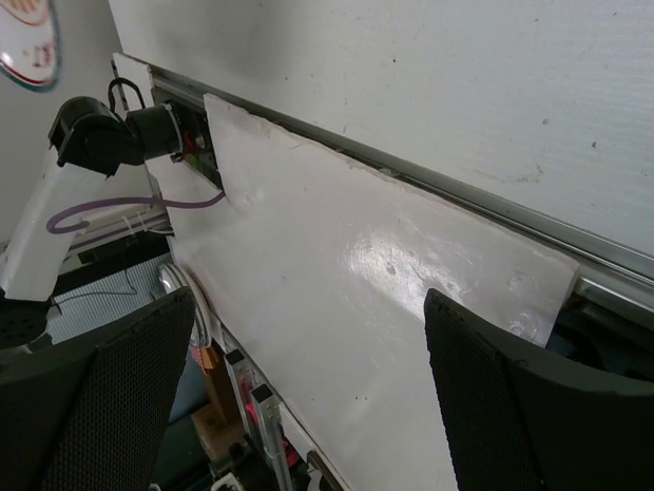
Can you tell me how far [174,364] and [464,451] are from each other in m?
0.088

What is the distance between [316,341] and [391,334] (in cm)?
15.5

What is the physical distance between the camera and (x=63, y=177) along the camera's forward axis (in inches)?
18.40

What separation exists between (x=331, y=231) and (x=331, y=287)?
0.207 feet

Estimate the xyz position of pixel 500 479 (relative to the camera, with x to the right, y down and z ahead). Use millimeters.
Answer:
(36, 48, 84)

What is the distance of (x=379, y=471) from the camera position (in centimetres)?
45.7

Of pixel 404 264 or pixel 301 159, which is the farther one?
pixel 301 159

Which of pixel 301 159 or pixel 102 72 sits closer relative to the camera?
pixel 301 159

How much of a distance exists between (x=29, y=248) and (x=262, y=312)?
30.0cm

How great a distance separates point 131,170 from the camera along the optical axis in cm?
85.5

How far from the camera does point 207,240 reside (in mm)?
683

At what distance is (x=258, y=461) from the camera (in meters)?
0.923

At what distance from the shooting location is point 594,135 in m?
0.158

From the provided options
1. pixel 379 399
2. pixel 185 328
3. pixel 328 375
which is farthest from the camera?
pixel 328 375

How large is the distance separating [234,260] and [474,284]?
0.429 meters

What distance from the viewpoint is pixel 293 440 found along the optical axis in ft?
2.331

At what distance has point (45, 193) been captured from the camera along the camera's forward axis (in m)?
0.472

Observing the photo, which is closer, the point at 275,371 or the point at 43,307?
the point at 43,307

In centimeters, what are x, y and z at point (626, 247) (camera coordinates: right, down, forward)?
(12.0, 0.1, 16.4)

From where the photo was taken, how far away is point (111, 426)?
9.1 cm

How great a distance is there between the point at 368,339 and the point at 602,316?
20.5cm

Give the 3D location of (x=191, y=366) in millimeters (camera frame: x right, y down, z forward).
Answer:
(-1472, 1317, 4451)

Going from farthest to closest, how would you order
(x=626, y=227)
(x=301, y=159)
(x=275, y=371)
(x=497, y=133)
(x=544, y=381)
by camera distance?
(x=275, y=371)
(x=301, y=159)
(x=497, y=133)
(x=626, y=227)
(x=544, y=381)
